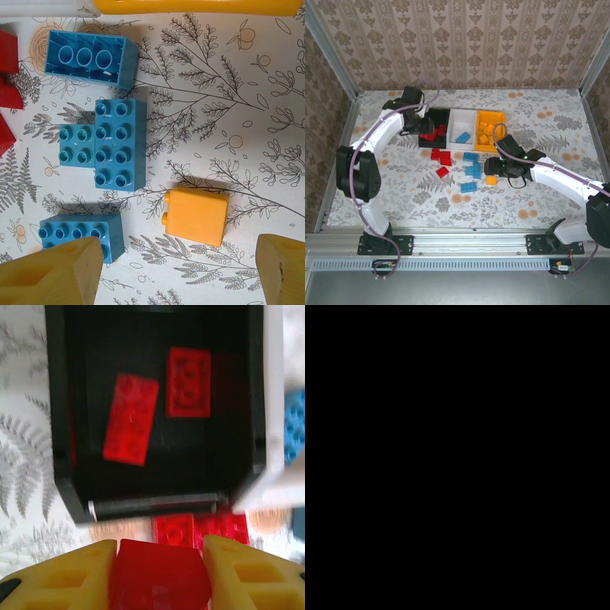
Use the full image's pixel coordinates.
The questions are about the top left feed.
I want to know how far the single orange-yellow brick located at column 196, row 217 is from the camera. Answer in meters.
The single orange-yellow brick located at column 196, row 217 appears at a camera distance of 0.162 m.
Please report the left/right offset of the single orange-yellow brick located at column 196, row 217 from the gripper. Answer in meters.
Relative to the jaws, the side-to-side position of the single orange-yellow brick located at column 196, row 217 is 0.013 m right.
